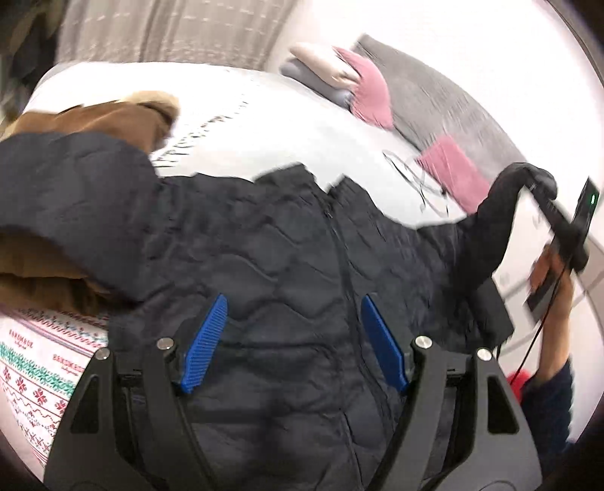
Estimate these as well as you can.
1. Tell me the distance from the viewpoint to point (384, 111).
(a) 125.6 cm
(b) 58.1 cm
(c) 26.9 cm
a
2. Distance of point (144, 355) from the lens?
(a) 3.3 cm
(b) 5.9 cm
b
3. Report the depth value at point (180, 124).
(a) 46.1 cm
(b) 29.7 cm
a
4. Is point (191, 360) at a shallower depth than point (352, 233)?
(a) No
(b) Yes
b
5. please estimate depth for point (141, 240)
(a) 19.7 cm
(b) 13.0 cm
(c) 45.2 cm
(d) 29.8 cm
a
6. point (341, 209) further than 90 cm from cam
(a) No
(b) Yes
a
